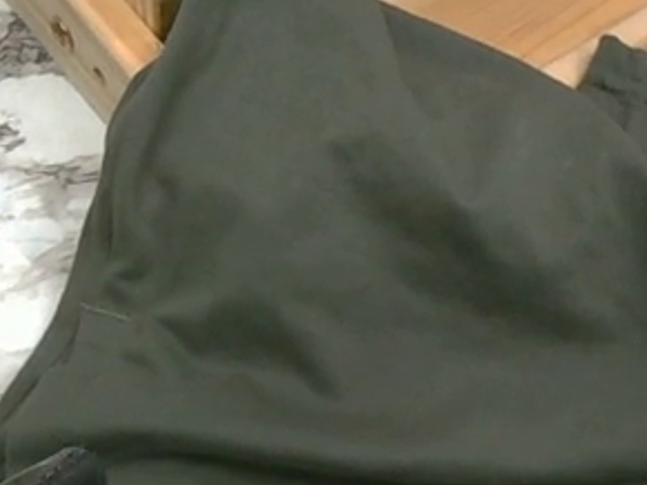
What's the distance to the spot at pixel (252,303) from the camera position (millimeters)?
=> 316 mm
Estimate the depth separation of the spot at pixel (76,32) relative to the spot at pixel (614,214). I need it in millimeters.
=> 52 mm
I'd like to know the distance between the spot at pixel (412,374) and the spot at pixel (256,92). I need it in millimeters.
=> 106 mm
